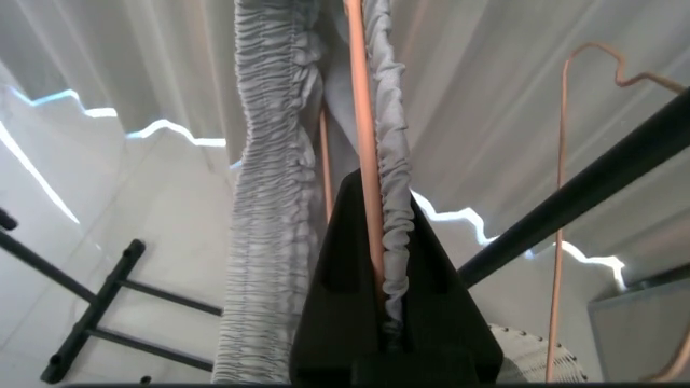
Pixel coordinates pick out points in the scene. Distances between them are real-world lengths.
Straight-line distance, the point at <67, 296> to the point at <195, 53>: 79 centimetres.
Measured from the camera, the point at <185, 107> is 120 centimetres away.
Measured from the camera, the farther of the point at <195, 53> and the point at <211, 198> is the point at <211, 198>.
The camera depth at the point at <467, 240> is 131 centimetres.
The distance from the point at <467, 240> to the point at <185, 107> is 112 centimetres.
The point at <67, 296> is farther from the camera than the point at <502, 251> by 69 centimetres.
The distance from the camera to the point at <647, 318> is 107 centimetres.
